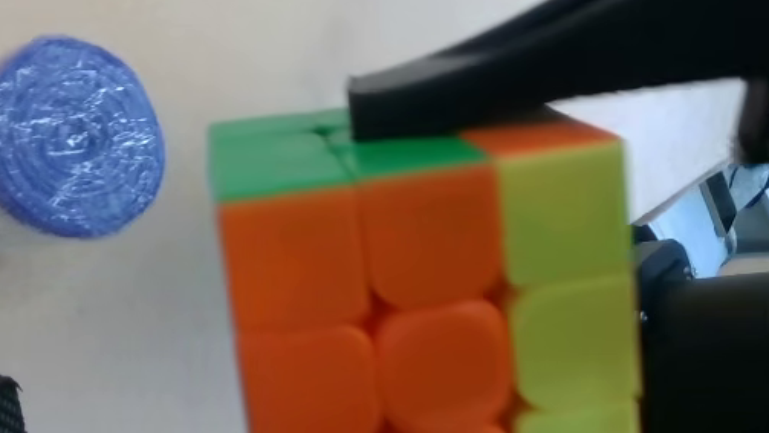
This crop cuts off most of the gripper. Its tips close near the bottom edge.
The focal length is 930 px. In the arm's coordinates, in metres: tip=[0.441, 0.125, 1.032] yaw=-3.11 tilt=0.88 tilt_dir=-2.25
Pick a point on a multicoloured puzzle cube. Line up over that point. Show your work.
Multicoloured puzzle cube: at (412, 335)
Going straight down, the gripper lands at: (315, 432)
Offset right in the image: about 0.009 m
Offset up in the image: about 0.014 m
Image right, in the arm's axes = (cos(yaw), sin(yaw)) = (cos(-3.11), sin(-3.11)) = (-1.000, -0.032)
Image up, in the arm's axes = (-sin(yaw), cos(yaw)) = (0.032, -1.000)
Move = offset right * image right + offset up * image up = 0.009 * (-1.000, -0.032) + 0.014 * (0.032, -1.000) = (-0.009, -0.014) m
New position = tip + move = (0.441, 0.125) + (-0.009, -0.014) = (0.432, 0.111) m
Distance to move = sqrt((-0.009)^2 + (-0.014)^2) = 0.017 m
Lined up already (within 0.02 m)? 0.017 < 0.02, so yes
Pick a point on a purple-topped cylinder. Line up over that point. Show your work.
Purple-topped cylinder: at (57, 141)
Going straight down, the gripper lands at: (315, 432)
Offset right in the image: about 0.017 m (measured in the arm's xy plane; from this camera angle, the point appears left of the landing spot)
Offset up in the image: about 0.088 m
Image right, in the arm's axes = (cos(yaw), sin(yaw)) = (cos(-3.11), sin(-3.11)) = (-1.000, -0.032)
Image up, in the arm's axes = (-sin(yaw), cos(yaw)) = (0.032, -1.000)
Move = offset right * image right + offset up * image up = 0.017 * (-1.000, -0.032) + 0.088 * (0.032, -1.000) = (-0.014, -0.089) m
New position = tip + move = (0.441, 0.125) + (-0.014, -0.089) = (0.427, 0.036) m
Distance to move = sqrt((-0.014)^2 + (-0.089)^2) = 0.090 m
Lined up already (within 0.02 m)? 0.090 >= 0.02, so no
